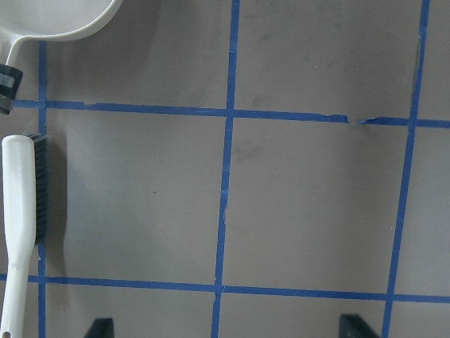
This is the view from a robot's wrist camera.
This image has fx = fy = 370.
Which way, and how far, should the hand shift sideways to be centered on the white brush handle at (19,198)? 226 mm to the left to line up with the white brush handle at (19,198).
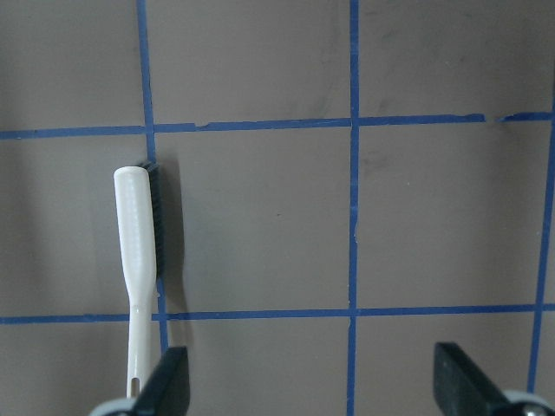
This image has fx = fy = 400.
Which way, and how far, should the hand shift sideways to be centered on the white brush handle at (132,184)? 171 mm to the left to line up with the white brush handle at (132,184).
